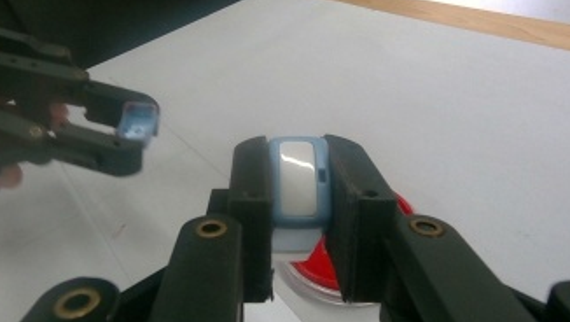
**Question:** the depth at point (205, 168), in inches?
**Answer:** It's 11.5 inches away.

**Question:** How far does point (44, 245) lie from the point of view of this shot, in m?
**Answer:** The depth is 0.254 metres.

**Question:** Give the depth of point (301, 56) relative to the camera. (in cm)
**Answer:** Somewhere near 40.3 centimetres.

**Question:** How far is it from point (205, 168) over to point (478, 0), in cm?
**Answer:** Approximately 161.4 centimetres.

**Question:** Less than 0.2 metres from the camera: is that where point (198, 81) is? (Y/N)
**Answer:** N.

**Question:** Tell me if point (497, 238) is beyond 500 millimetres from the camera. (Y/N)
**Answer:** N.

